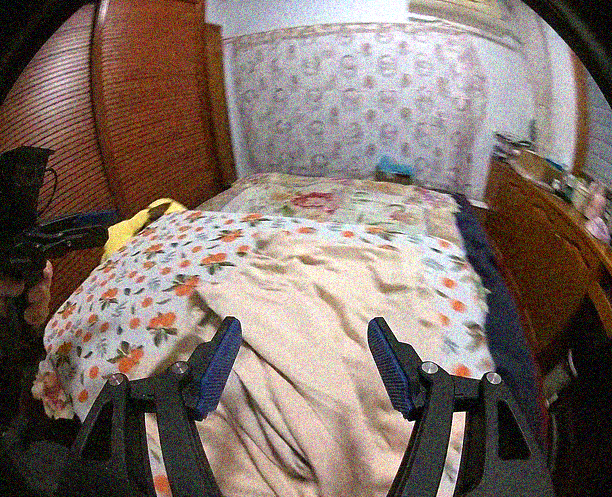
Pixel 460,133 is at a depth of 1.40 meters.
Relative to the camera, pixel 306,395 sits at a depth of 0.15 meters.
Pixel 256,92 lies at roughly 1.76 meters from the camera.
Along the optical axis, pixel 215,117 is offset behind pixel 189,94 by 0.23 meters.
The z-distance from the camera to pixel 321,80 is 1.57 meters.
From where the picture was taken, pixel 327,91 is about 1.61 meters away.
